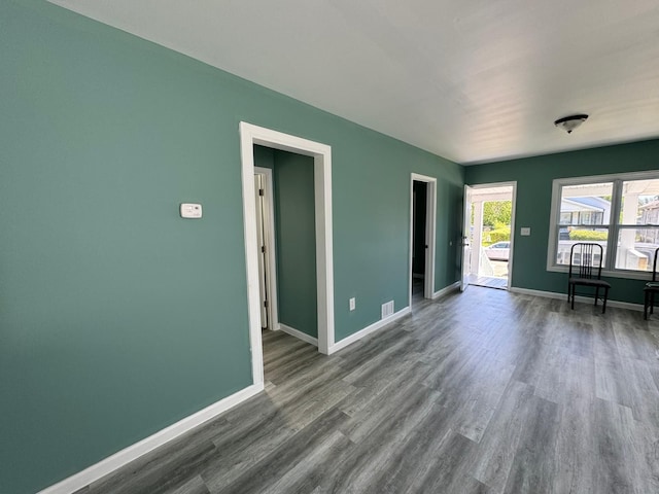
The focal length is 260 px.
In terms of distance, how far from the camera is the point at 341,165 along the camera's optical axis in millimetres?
2838

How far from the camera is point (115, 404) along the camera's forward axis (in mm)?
1532

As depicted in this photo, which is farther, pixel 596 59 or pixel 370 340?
pixel 370 340

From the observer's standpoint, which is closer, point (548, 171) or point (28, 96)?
point (28, 96)

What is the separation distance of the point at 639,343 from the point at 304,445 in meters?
3.95

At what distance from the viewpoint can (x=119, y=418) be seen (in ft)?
5.09

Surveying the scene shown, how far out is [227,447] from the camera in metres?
1.71

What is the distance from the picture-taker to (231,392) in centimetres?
206

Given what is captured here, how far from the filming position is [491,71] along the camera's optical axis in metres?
1.91

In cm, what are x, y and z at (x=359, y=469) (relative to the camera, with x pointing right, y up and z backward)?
(18, -133, -154)

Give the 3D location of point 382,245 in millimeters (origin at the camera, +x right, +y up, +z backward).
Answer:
(717, 21, -3488)

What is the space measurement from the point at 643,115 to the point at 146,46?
4735mm

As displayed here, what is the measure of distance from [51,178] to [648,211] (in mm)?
6802

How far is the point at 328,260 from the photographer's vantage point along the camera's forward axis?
279 cm

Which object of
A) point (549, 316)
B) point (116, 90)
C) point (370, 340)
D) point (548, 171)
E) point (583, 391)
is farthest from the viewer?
point (548, 171)

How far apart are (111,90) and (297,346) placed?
2.75 m

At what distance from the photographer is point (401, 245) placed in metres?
3.84

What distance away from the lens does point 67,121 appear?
1337mm

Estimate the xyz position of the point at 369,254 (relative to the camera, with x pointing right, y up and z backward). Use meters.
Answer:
(0.51, -0.10, -3.30)

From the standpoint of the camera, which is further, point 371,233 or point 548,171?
point 548,171

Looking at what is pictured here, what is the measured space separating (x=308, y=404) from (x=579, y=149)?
18.8ft

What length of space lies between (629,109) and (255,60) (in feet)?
12.2

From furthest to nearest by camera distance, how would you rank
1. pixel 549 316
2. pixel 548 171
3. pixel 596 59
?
1. pixel 548 171
2. pixel 549 316
3. pixel 596 59
